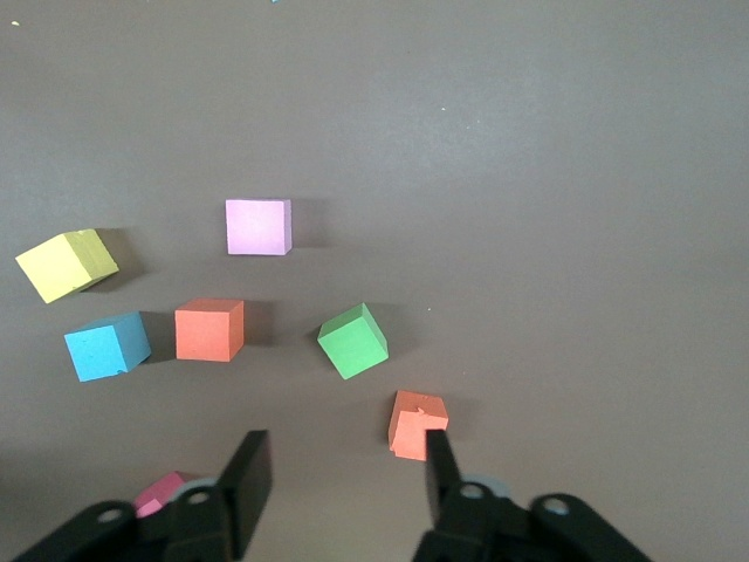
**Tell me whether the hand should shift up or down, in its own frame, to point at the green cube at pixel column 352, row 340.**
Down.

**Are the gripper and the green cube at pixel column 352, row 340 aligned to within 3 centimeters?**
No.

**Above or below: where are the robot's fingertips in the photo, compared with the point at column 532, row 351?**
Below.

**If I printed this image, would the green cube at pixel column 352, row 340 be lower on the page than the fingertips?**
No.

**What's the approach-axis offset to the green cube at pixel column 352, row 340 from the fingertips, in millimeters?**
Around 354 millimeters.

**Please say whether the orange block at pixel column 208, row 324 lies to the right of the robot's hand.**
No.

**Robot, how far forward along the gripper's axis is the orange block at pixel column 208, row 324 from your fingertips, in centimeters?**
Around 35.1 centimeters.

